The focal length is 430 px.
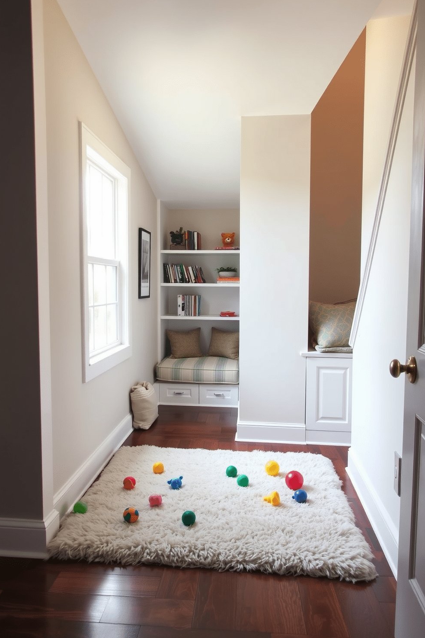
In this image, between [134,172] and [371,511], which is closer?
[371,511]

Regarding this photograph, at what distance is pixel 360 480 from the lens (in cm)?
237

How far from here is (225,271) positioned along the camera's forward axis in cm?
441

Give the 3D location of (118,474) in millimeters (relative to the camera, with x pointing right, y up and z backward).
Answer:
(-564, -937, -2583)

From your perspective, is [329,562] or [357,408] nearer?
[329,562]

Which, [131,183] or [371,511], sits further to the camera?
[131,183]

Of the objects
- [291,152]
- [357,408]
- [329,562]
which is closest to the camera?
[329,562]

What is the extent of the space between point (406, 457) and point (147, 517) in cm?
133

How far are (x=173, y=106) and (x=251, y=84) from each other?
566mm

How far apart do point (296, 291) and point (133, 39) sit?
1.88m

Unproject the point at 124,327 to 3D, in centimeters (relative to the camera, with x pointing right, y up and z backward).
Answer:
(-67, -6, -328)

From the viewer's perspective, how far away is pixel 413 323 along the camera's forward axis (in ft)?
4.02

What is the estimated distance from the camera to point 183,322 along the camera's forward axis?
4.73m

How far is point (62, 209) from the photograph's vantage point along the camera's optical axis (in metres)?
2.13

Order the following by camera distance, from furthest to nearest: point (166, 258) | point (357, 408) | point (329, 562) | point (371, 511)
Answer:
1. point (166, 258)
2. point (357, 408)
3. point (371, 511)
4. point (329, 562)

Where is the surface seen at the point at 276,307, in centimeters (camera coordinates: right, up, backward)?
(48, 8, -318)

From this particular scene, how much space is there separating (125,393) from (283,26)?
102 inches

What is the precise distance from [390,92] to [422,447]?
1.68m

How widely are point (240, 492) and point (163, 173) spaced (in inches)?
110

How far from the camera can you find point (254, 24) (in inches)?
90.3

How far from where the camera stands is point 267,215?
3120mm

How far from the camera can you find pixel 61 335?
2.14 metres

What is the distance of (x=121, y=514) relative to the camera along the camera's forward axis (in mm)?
2126
